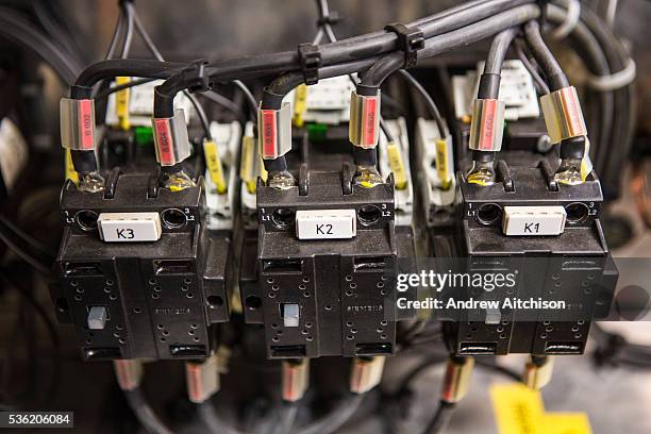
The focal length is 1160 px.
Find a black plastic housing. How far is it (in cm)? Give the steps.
Location: (533, 265)
Edges: (527, 352), (541, 161)
Span in pixels = √((541 − 527)² + (352 − 161)²) = 192 px
Physical span ≈ 7.7 cm
Distance = focal length × physical span ÷ span in pixels = 1160 × 7.7 ÷ 192 = 46.5 cm
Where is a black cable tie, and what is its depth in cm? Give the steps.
Location: (407, 42)
Edges: (399, 22), (415, 65)
Span in pixels = √((415 − 399)² + (65 − 22)²) = 46 px
Physical span ≈ 1.7 cm
Distance = focal length × physical span ÷ span in pixels = 1160 × 1.7 ÷ 46 = 42.9 cm
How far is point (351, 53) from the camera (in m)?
0.438
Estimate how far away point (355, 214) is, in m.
0.454
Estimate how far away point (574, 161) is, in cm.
45.5
